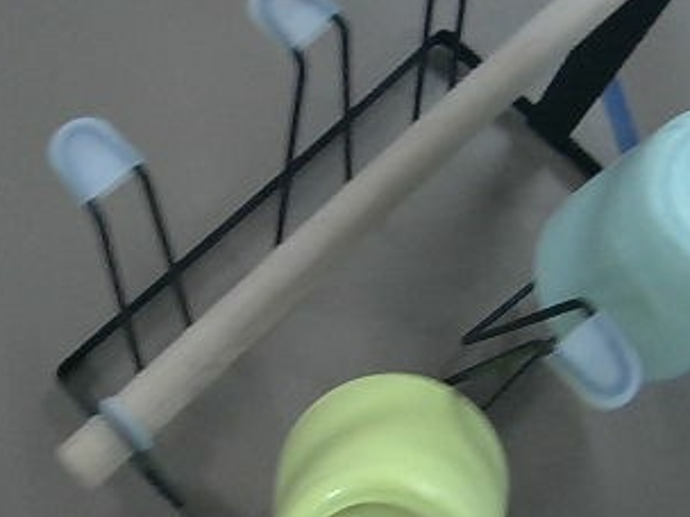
is the surface at (x=318, y=141) closer than 70 cm to the camera
=> Yes
Find the distance between the surface at (x=527, y=509) and the camera.
=> 43.9 cm
how far is it the surface at (x=423, y=12) to the surface at (x=73, y=7)
=> 16.1 cm
